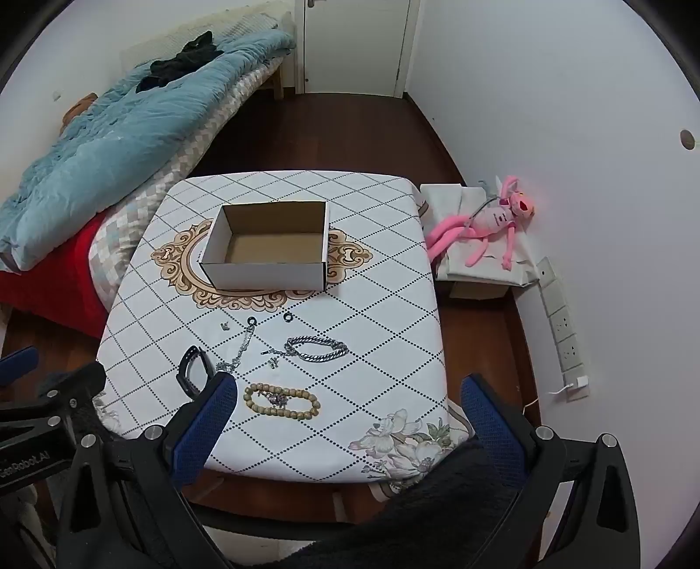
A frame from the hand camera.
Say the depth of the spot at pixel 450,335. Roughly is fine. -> 860 millimeters
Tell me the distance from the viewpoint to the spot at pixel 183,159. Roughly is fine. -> 590 millimeters
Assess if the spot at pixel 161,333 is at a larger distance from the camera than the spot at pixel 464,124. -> no
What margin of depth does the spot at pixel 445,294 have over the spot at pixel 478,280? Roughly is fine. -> 180 millimeters
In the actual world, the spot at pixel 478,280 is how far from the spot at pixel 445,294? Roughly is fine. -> 190 millimeters
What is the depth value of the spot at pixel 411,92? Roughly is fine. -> 1718 millimeters
